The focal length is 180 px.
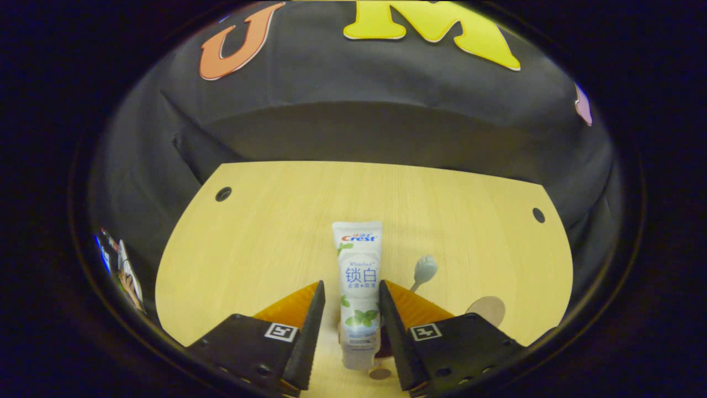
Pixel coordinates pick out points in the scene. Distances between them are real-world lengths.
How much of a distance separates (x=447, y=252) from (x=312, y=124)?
399 mm

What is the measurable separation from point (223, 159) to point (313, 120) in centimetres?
40.6

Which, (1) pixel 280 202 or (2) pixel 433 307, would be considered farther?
(1) pixel 280 202

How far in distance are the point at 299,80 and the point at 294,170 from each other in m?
0.256

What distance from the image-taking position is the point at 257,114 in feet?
1.099

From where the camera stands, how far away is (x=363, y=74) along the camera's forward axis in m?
0.247

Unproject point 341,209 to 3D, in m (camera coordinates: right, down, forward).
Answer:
(-0.026, 0.009, 0.344)

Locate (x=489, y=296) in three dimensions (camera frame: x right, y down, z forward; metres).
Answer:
(0.220, 0.169, 0.186)

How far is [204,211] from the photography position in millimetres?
353

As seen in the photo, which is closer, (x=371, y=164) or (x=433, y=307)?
(x=433, y=307)

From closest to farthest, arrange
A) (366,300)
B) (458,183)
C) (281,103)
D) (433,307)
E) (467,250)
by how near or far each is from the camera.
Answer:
(433,307), (366,300), (467,250), (281,103), (458,183)

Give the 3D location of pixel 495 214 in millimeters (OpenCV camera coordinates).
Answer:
(315, 24, 303)

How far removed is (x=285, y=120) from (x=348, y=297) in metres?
0.411

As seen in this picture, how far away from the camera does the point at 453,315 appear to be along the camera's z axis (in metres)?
0.077

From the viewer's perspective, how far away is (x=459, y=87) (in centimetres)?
21.4

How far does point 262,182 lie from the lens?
409 mm

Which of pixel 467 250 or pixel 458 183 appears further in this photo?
pixel 458 183

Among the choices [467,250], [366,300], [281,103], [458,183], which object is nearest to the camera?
[366,300]

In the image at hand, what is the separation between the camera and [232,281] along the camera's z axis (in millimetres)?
239

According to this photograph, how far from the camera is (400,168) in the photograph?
0.421 m

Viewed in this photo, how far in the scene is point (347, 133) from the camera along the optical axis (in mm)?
363

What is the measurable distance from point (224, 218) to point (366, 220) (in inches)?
13.03

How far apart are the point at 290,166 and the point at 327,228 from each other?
242 millimetres
